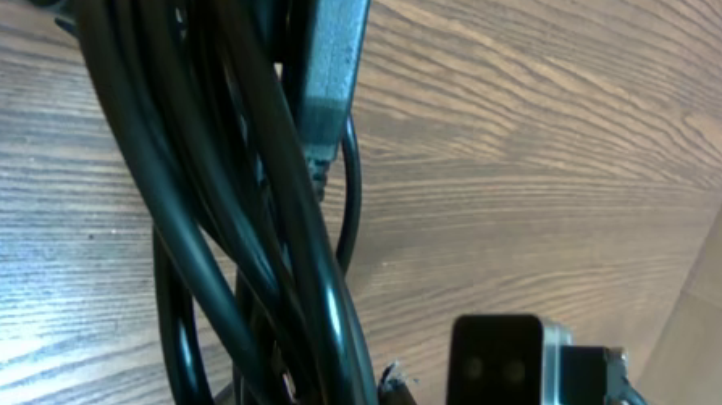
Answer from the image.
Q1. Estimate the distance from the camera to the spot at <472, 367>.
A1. ~20.2 centimeters

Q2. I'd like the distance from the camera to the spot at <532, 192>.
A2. ~38.9 centimeters

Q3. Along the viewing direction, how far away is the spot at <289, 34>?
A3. ~8.6 centimeters

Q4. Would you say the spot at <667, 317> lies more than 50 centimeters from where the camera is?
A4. yes

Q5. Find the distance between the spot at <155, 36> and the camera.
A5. ~7.6 centimeters

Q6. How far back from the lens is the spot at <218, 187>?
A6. ~7.7 centimeters

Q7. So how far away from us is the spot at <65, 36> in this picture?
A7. ~17.5 centimeters

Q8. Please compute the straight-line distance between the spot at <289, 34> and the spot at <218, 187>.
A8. ~2.8 centimeters

